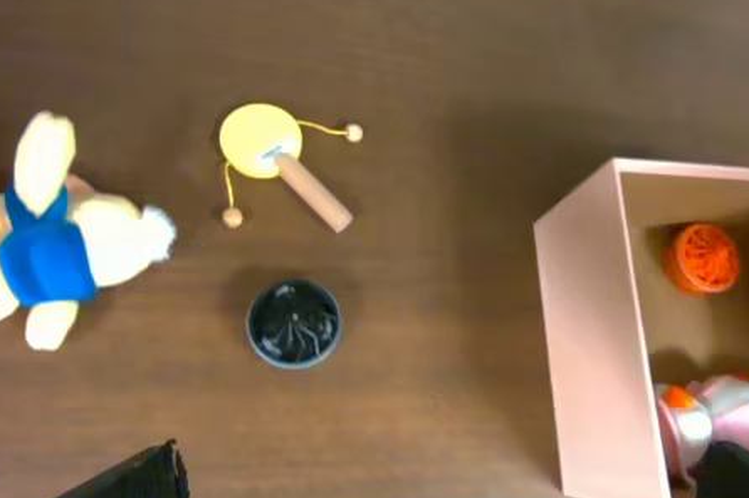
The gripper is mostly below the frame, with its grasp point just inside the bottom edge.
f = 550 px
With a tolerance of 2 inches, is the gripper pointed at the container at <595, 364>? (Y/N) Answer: N
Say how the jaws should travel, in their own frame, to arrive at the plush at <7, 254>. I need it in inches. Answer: left: 8.0, then down: 1.0, then forward: 6.2
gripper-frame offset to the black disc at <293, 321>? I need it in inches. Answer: left: 3.4, then down: 3.3, then forward: 7.7
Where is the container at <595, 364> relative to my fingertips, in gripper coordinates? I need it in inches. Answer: right: 3.4, then down: 4.3, then forward: 7.5
